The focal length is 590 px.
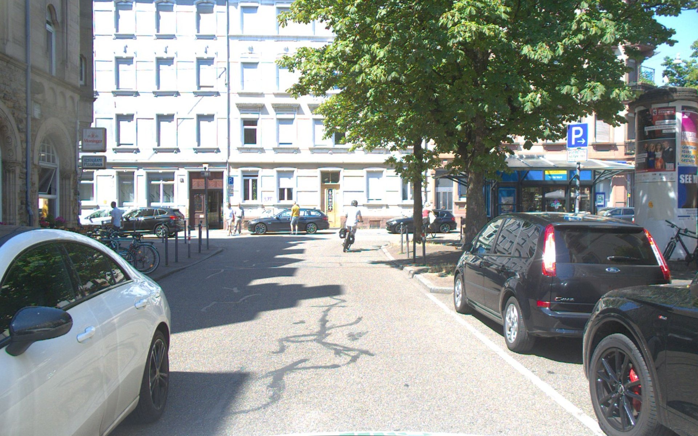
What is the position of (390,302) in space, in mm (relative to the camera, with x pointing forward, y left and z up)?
(10262, -636, -1476)

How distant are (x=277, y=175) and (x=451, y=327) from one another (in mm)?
32251

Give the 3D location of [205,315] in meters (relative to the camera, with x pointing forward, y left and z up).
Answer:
(8.98, 2.28, -1.47)

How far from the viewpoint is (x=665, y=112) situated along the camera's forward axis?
1379 centimetres

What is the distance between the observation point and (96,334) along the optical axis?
10.3ft

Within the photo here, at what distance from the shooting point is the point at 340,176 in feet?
130

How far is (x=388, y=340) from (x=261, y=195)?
3293 centimetres

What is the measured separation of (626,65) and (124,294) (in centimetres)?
1111

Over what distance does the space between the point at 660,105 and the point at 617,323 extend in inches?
440

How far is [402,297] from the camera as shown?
10.9 m

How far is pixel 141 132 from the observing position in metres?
38.9

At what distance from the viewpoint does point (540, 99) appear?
10.8 metres

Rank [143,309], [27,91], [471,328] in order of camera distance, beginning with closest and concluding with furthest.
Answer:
[143,309], [471,328], [27,91]

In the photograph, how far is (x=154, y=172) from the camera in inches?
1537

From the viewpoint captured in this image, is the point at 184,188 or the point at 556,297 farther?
the point at 184,188

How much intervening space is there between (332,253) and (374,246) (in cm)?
412

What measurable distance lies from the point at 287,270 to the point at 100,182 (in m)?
28.2

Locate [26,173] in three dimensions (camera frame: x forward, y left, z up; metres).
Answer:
(16.59, 9.28, 1.09)

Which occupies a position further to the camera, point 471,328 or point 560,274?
point 471,328

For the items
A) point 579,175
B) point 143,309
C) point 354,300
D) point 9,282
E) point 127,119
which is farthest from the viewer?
point 127,119

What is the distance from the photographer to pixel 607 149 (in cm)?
4039

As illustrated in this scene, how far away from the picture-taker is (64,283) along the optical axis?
3.20m

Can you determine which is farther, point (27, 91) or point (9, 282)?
point (27, 91)
